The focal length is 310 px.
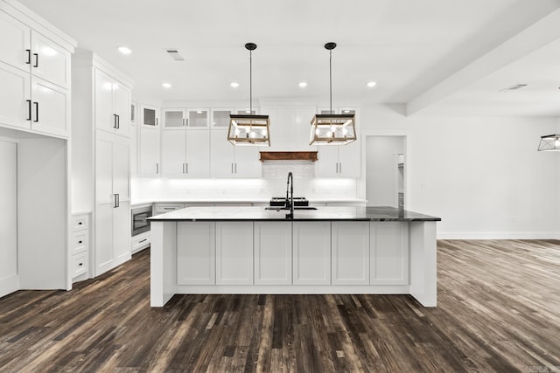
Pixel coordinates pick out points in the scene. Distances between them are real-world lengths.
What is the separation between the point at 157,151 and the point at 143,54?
2486 mm

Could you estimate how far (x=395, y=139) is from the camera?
837 centimetres

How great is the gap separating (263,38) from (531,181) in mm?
6522

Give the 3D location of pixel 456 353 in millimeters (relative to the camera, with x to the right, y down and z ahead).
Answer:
(1280, 1214, 2244)

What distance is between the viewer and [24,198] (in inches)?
140

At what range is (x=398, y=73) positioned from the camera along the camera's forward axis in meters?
4.61

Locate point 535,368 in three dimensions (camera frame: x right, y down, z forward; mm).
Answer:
(1708, 1215, 2062)

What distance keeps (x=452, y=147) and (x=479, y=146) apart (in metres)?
0.58

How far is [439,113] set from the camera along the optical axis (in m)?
6.09

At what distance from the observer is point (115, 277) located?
13.3 feet

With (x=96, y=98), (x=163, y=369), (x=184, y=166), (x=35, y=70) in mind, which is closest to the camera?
(x=163, y=369)

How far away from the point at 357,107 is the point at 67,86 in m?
4.79

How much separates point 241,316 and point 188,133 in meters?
4.29

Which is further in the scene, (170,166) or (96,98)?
(170,166)

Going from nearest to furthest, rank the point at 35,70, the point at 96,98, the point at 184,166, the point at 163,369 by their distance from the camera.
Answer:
the point at 163,369 < the point at 35,70 < the point at 96,98 < the point at 184,166

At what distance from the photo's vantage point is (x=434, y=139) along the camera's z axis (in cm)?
652

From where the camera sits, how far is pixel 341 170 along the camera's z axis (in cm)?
612

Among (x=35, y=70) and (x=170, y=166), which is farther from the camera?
(x=170, y=166)

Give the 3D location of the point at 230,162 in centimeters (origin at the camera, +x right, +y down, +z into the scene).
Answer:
(-99, -49, 618)

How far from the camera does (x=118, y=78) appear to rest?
4.52 meters

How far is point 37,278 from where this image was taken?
3.57 meters

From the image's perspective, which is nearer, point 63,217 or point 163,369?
point 163,369

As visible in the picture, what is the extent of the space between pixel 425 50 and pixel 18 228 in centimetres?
526
